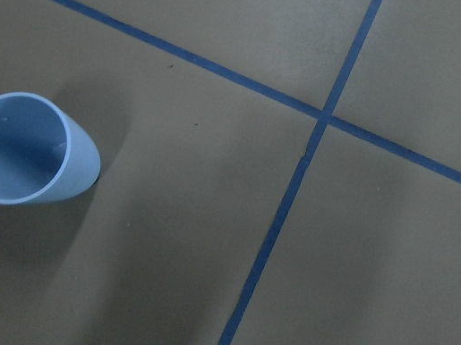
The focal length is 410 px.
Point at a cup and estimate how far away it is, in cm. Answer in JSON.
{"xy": [25, 153], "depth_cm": 35.9}
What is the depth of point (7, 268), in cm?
36.6
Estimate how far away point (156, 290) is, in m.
0.366
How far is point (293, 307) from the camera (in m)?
0.365
